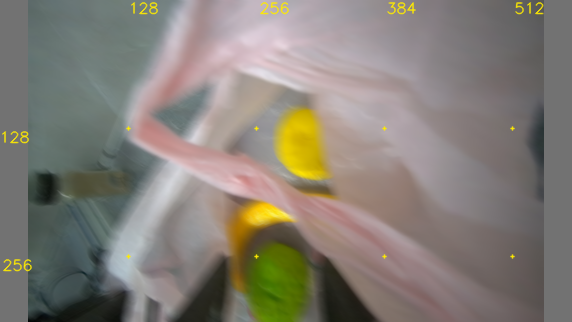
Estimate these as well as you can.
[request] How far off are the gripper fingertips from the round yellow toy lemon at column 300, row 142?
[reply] about 10.9 centimeters
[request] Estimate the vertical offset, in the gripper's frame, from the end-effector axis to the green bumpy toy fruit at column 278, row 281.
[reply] down by 8.9 centimeters
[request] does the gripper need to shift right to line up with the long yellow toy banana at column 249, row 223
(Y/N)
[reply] N
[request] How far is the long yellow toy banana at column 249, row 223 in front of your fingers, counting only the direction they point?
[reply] about 9.6 centimeters
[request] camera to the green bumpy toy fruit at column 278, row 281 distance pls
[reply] about 17.6 centimeters
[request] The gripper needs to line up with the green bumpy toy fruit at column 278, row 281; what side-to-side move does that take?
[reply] right by 0.5 centimeters
